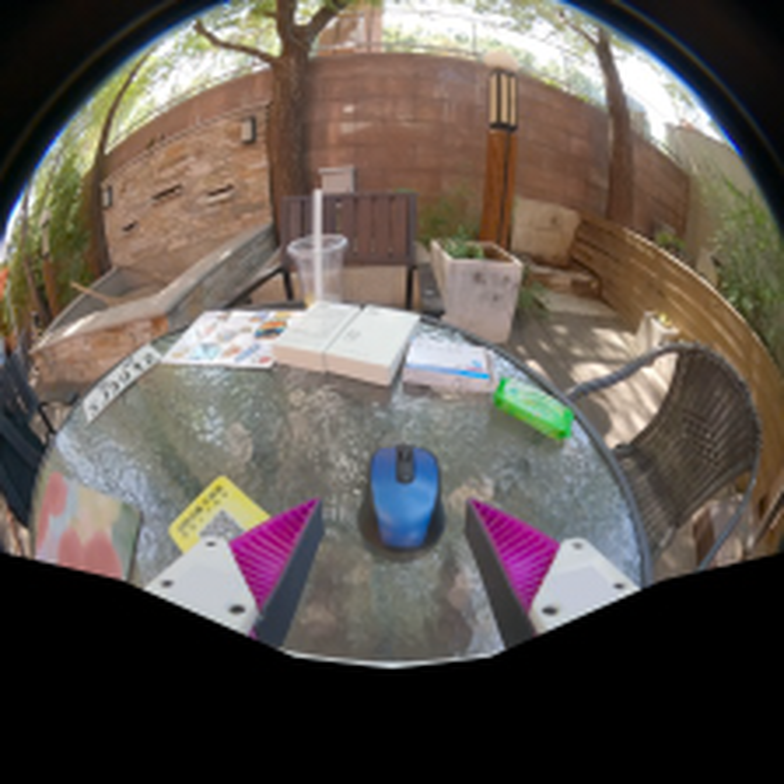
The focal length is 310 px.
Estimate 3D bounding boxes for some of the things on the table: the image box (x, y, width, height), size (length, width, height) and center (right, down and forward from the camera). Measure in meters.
- blue computer mouse: [364, 444, 80, 106]; [0.079, 0.055, 0.036]; [0.008, 0.078, 0.216] m

